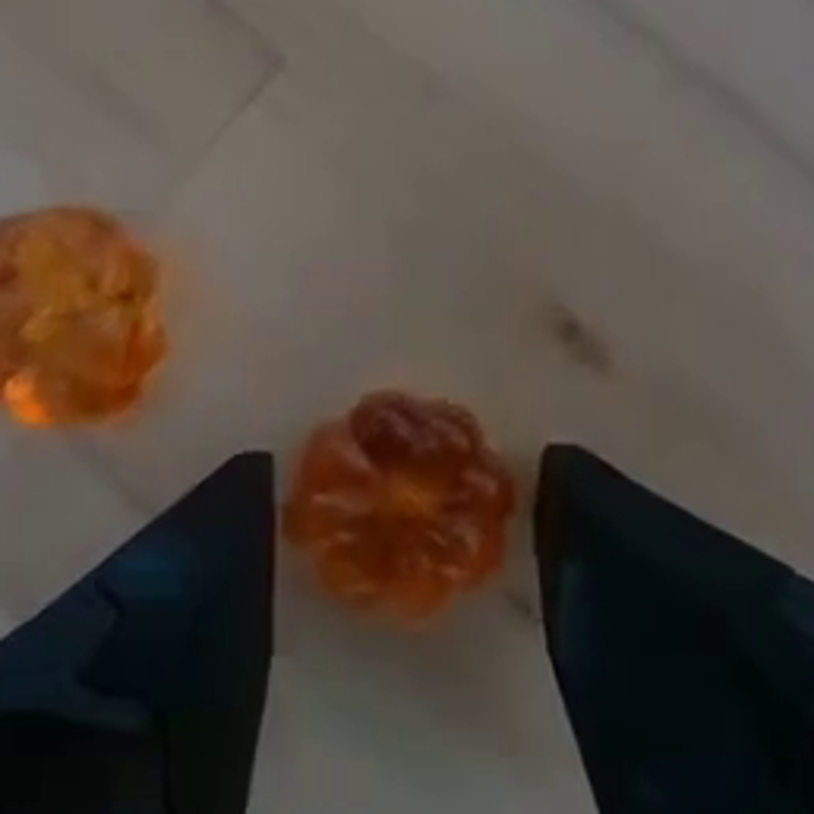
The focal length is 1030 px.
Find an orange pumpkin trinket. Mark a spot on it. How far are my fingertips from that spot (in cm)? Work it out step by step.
Where the fingertips would meet: pixel (403, 497), depth ~ 10.9 cm
Orange pumpkin trinket: pixel (399, 506), depth ~ 10.5 cm
Forward = object depth - fingertip depth = 10.5 - 10.9 = -0.4 cm
Right of the fingertips ~ -0.1 cm
Down from the fingertips ~ 0.0 cm
Distance = sqrt(forward**2 + right**2 + down**2) = sqrt((-0.4)**2 + (-0.1)**2 + 0.0**2) = 0.4 cm
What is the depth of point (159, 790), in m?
0.065
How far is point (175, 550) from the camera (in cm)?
8.2
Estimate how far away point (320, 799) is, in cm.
11.6
